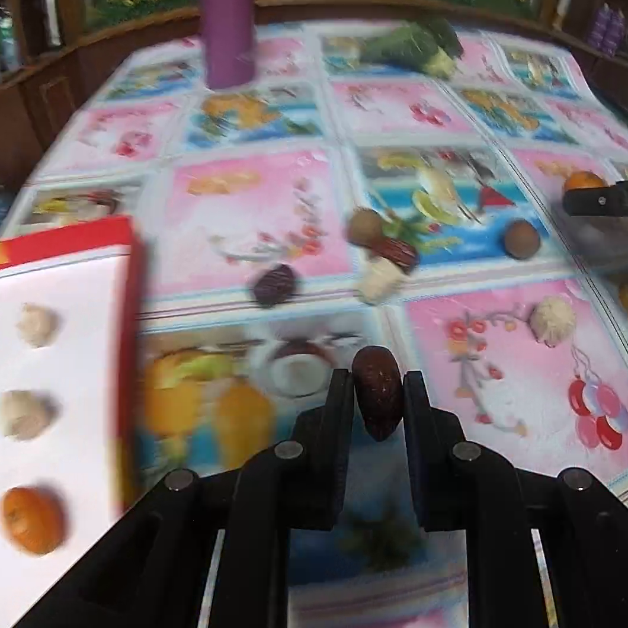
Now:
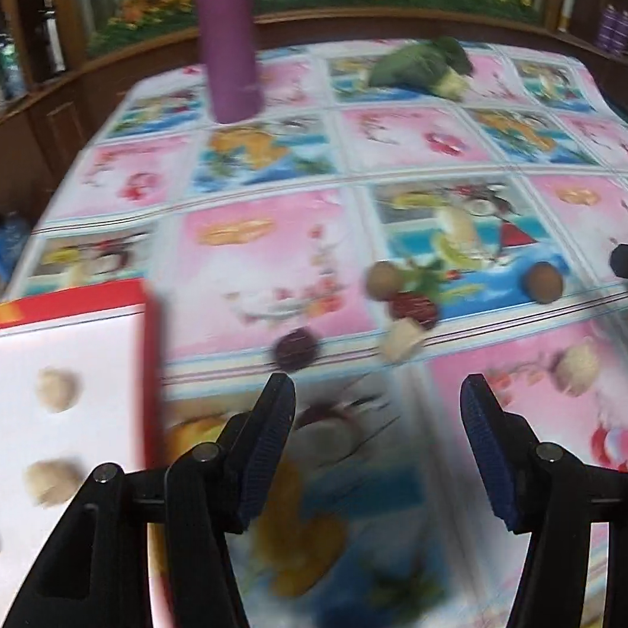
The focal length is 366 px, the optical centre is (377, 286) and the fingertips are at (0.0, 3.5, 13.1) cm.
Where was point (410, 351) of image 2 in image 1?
[387, 293]
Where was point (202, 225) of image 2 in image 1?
[191, 178]
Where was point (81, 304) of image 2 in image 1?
[68, 244]
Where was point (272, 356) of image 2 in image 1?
[252, 294]
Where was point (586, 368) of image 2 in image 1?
[562, 320]
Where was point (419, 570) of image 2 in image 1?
[392, 513]
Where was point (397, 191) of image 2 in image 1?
[381, 153]
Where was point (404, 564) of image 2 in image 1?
[377, 506]
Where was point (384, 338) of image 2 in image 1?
[362, 280]
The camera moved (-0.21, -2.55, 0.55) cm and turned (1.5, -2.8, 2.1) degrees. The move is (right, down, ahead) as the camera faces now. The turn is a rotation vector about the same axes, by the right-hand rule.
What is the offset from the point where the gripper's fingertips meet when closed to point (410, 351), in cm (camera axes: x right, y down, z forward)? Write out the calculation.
Same point in image 1: (387, 293)
Lens distortion: small
With the camera's turn undone = (387, 293) rotated by (-1.5, 2.8, -2.1) degrees = (405, 302)
Disparity in y = 302 - 351 = -49 px
Pixels from centre = 302 - 286 = 16 px
Depth = (focal length * move down - pixels from centre * move ahead) / disparity = (366 * (-2.55) - 16 * 0.55) / (-49) = (-933.3 - 8.8) / (-49) = -942.1 / (-49) = 19.2 cm
Right of the camera = (x - centre x) * depth / focal length = (410 - 377) * 19.2 / 366 = 1.7 cm
Down from the camera = (y - centre y) * depth / focal length = (351 - 286) * 19.2 / 366 = 3.4 cm
From the fingertips = (right, down, depth) - fingertips = (1.7, 3.4, 19.2) - (0.0, 3.5, 13.1) = (1.7, -0.1, 6.1) cm
If I closed now, would that point be between the fingertips? no
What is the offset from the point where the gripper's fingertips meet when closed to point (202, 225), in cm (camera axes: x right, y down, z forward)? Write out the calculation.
Same point in image 1: (191, 178)
Lens distortion: too large to triangulate
Depth ≈ 24.4 cm
Right of the camera ≈ -12.8 cm
Down from the camera ≈ -4.5 cm
From the fingertips = (right, down, depth) - fingertips = (-12.8, -4.5, 24.4) - (0.0, 3.5, 13.1) = (-12.8, -8.0, 11.3) cm
If I closed now, would that point be between the fingertips? no
